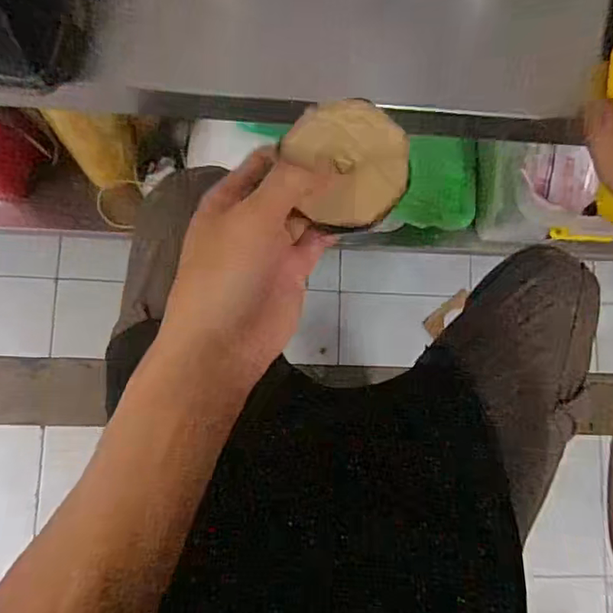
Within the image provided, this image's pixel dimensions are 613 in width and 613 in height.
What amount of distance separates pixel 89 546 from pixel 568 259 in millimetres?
540

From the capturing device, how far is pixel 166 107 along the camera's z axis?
2.996ft

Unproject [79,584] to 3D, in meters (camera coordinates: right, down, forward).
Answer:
(-0.118, 0.144, 0.289)

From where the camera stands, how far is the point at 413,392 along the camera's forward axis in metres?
0.566

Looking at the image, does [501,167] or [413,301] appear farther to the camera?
[413,301]

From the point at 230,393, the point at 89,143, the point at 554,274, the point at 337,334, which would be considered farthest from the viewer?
the point at 337,334

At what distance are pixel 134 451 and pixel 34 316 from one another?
1281 millimetres

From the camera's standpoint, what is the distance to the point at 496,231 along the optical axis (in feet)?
3.363

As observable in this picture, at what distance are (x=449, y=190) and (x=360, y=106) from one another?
725mm

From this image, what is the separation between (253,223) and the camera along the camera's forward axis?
0.258 m

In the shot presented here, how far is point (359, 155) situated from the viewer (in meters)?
0.300

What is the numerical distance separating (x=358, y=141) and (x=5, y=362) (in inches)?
48.53

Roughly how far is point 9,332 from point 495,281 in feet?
3.976

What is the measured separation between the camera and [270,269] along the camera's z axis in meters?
0.271

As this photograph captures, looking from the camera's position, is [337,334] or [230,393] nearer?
[230,393]

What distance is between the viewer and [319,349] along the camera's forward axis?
3.853ft

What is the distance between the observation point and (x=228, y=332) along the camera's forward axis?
264mm

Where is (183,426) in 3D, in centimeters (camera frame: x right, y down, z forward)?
(-6.0, 5.8, 27.0)

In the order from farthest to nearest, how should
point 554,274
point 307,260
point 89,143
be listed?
point 89,143 > point 554,274 > point 307,260

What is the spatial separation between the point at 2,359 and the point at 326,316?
0.758 meters

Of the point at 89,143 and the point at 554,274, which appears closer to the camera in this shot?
the point at 554,274

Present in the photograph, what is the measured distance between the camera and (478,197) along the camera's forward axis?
40.04 inches

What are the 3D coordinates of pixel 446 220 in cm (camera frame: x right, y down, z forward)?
(25.8, -15.9, 100.9)
